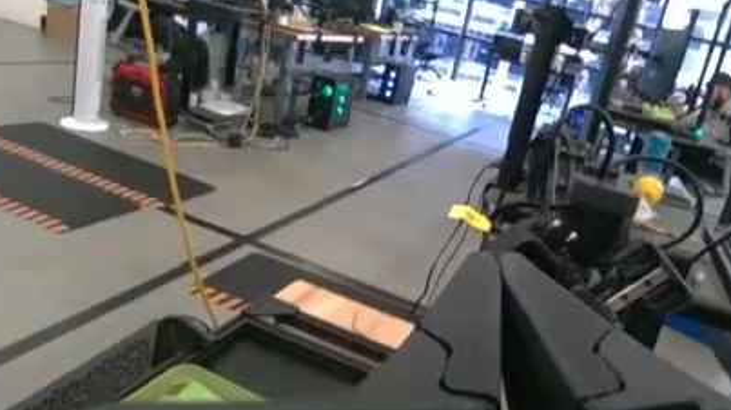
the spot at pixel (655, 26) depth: 4.9 m
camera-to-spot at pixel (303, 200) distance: 3.7 m
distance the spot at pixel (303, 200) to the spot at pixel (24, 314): 1.7 m
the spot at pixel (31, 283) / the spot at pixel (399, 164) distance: 2.9 m
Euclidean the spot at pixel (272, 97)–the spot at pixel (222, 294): 2.7 m
